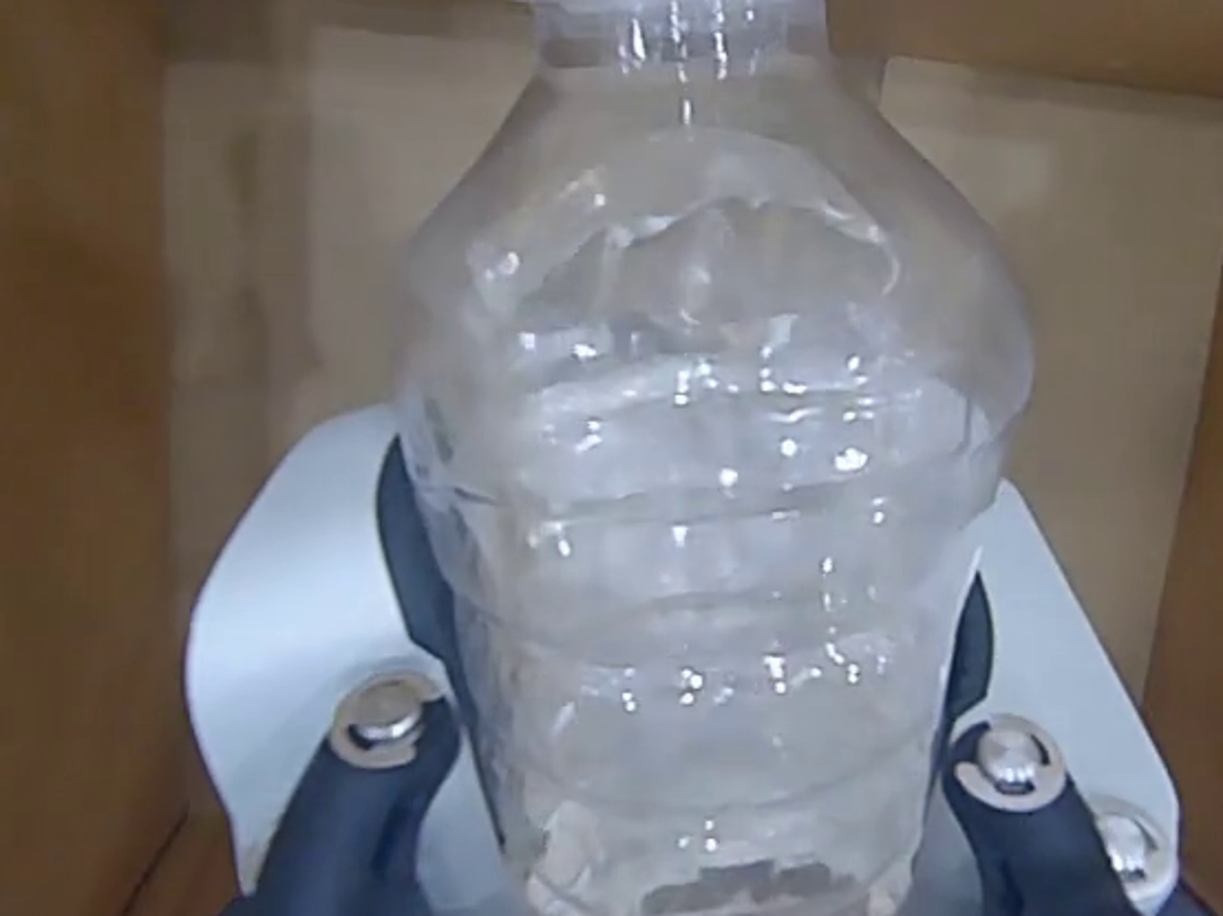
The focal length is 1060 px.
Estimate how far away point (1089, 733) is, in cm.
9.9
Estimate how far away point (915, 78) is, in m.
0.275
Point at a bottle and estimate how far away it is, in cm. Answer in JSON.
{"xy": [711, 352], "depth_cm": 8.7}
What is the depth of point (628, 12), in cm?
9.0
